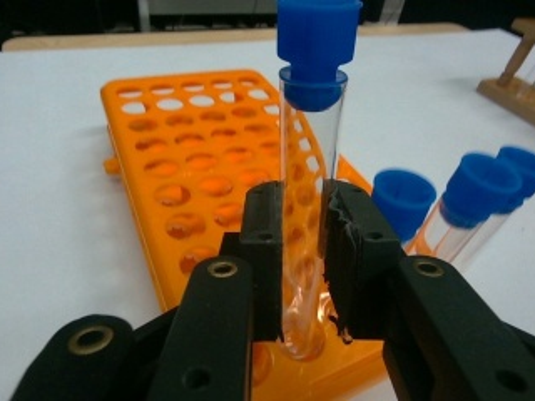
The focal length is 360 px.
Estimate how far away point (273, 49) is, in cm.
46.9
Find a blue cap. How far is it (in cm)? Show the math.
Location: (484, 182)
Opposite edges: (459, 226), (498, 161)
Apparent span = sqrt((498 - 459)**2 + (226 - 161)**2) = 76 px
Real span ~ 2.2 cm
Distance = focal length * real span / apparent span = 360 * 2.2 / 76 = 10.4 cm
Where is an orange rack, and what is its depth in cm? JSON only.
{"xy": [194, 121], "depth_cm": 23.5}
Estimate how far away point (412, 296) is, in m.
0.064
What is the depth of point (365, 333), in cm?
8.1
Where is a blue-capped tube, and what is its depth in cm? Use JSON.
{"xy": [320, 86], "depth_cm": 6.7}
